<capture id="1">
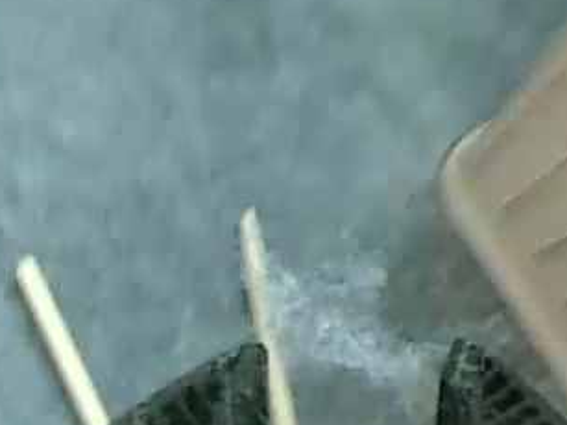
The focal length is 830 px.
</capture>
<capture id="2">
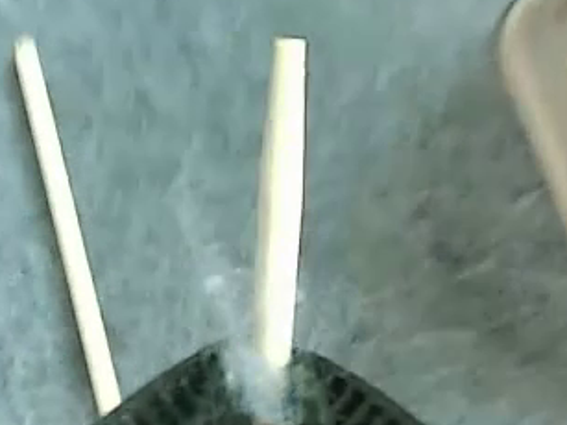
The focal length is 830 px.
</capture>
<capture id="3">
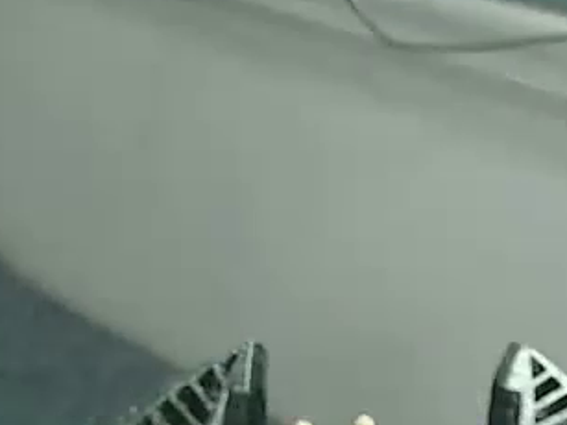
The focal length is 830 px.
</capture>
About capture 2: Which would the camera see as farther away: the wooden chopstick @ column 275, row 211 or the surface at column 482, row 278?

The surface at column 482, row 278.

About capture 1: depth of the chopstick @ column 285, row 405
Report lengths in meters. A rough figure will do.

0.24 m.

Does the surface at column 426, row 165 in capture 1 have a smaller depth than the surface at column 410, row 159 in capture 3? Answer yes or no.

Yes.

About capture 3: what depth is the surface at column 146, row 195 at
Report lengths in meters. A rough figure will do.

0.54 m.

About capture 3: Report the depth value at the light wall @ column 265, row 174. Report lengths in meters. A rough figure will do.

0.47 m.

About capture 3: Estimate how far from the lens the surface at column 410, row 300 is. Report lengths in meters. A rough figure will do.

0.44 m.

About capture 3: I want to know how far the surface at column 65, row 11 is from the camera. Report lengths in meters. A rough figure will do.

0.53 m.

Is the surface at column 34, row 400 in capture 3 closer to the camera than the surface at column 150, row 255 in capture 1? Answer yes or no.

No.

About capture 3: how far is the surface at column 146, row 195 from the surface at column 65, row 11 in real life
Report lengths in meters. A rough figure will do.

0.13 m.

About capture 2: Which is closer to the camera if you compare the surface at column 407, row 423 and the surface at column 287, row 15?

The surface at column 407, row 423.

